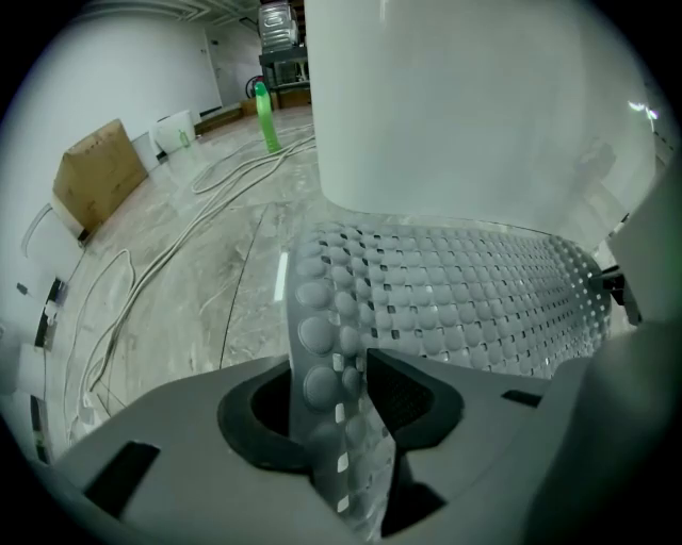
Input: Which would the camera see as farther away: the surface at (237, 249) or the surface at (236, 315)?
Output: The surface at (237, 249).
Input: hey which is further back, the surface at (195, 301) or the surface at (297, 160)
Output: The surface at (297, 160).
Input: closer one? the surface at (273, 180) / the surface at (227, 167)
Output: The surface at (273, 180).
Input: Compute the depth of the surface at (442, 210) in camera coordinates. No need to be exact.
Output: 25 cm.
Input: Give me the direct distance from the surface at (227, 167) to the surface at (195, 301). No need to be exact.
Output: 49 cm.
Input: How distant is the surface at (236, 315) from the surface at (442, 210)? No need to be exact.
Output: 35 cm.
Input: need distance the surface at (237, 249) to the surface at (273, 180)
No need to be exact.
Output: 21 cm.
